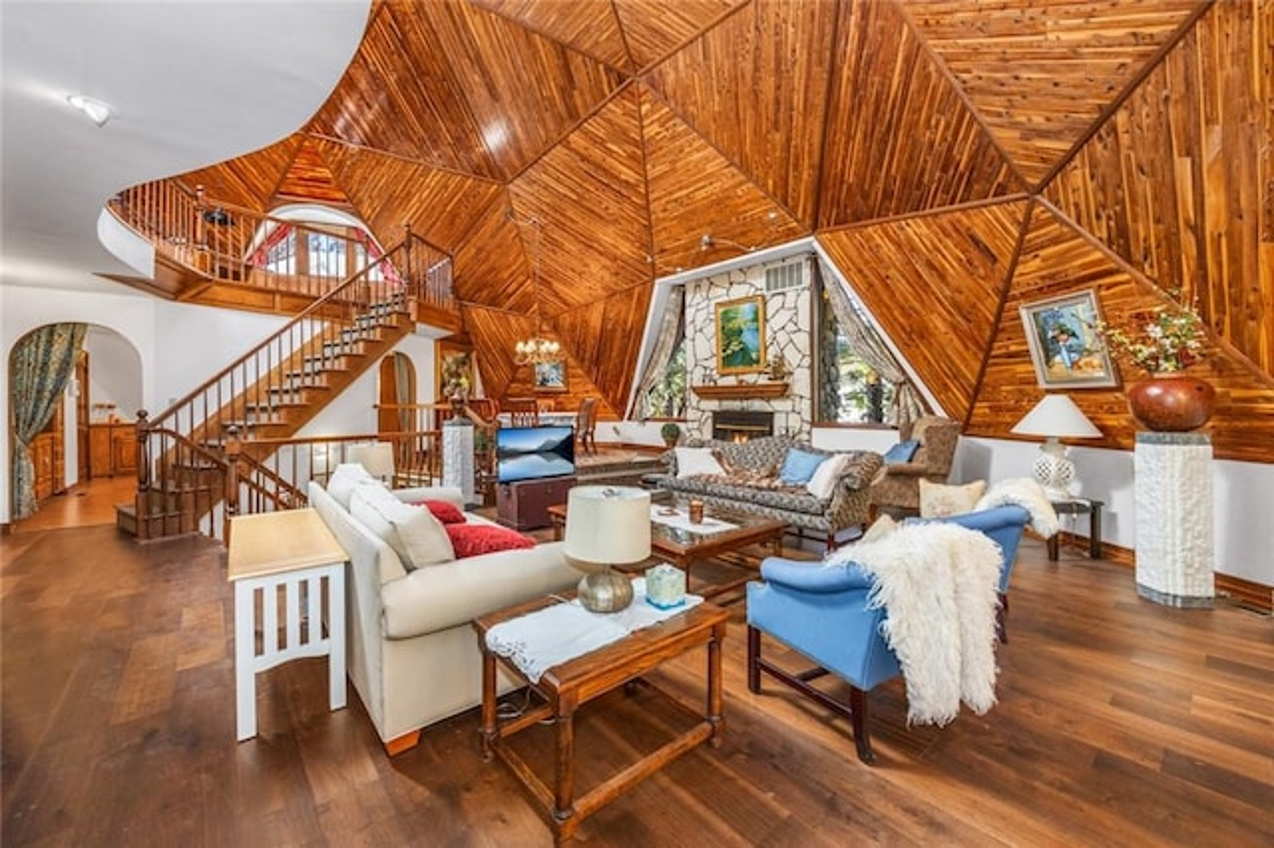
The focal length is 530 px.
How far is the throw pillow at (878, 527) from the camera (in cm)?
224.9
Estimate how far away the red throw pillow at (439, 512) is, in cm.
323.0
